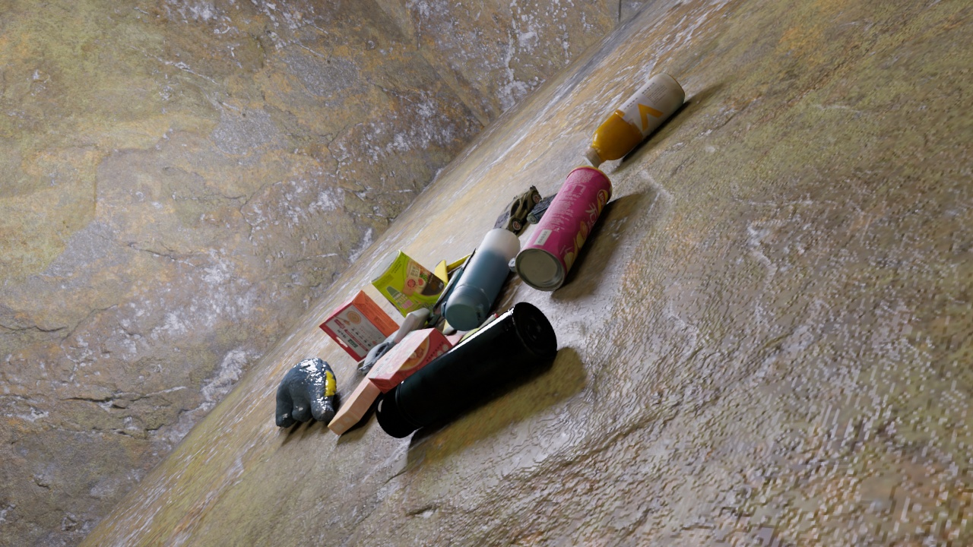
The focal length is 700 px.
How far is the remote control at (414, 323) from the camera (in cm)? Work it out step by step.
Edge pixels: (394, 334), (430, 311)
Real span across the line of sight ≈ 7.2 cm
Span in the image = √((430 − 394)² + (334 − 311)²) = 43 px
Depth = focal length × real span / span in the image = 700 × 7.2 / 43 = 117.2 cm
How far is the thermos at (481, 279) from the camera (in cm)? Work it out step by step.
Edge pixels: (507, 229), (456, 330)
Real span across the line of sight ≈ 17.5 cm
Span in the image = √((507 − 456)² + (330 − 229)²) = 113 px
Depth = focal length × real span / span in the image = 700 × 17.5 / 113 = 108.4 cm
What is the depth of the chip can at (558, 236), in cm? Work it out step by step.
Edge pixels: (602, 171), (529, 285)
Real span across the line of sight ≈ 18.6 cm
Span in the image = √((602 − 529)² + (285 − 171)²) = 135 px
Depth = focal length × real span / span in the image = 700 × 18.6 / 135 = 96.4 cm
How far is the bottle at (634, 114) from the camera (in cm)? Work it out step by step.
Edge pixels: (589, 161), (678, 81)
Real span across the line of sight ≈ 19.8 cm
Span in the image = √((678 − 589)² + (161 − 81)²) = 120 px
Depth = focal length × real span / span in the image = 700 × 19.8 / 120 = 115.5 cm
